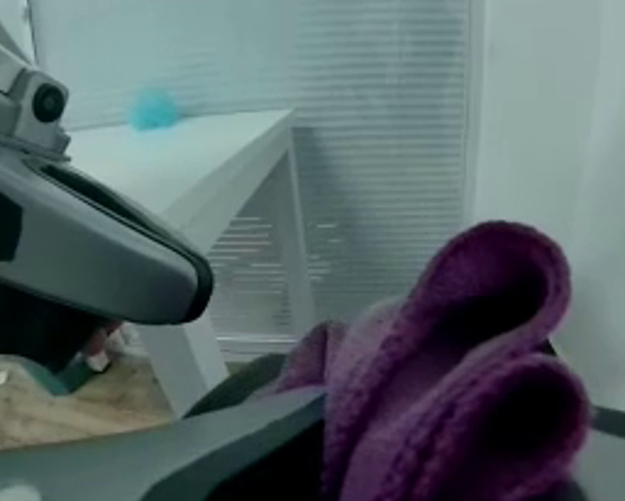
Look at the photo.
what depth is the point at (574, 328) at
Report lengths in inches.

33 in.

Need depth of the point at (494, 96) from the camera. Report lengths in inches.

27 in.

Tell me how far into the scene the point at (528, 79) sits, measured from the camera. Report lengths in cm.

65 cm.

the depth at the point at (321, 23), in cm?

70 cm.

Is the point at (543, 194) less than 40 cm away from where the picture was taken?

No.

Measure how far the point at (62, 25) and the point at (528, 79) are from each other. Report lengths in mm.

1160 mm.

